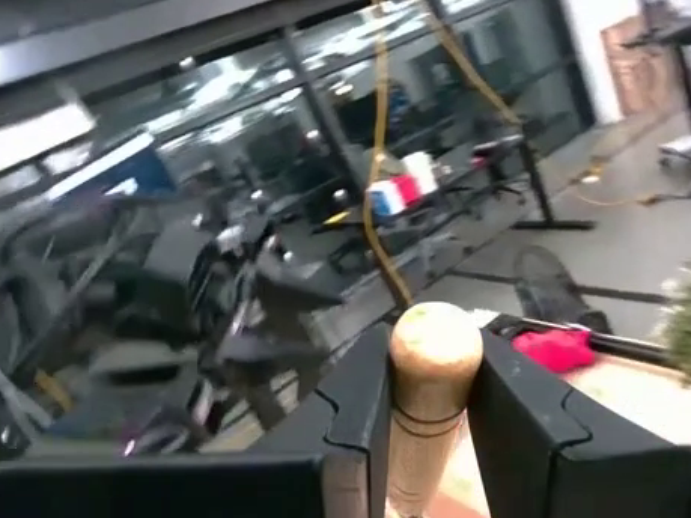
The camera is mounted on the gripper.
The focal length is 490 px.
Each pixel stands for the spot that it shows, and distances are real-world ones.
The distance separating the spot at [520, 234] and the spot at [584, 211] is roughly 48 cm.
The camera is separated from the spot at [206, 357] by 35 cm.
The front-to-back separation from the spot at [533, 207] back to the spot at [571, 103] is 67 cm.
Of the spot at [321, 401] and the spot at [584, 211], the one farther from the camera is the spot at [584, 211].
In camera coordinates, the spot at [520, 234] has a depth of 359 cm.
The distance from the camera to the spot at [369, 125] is 397 cm.
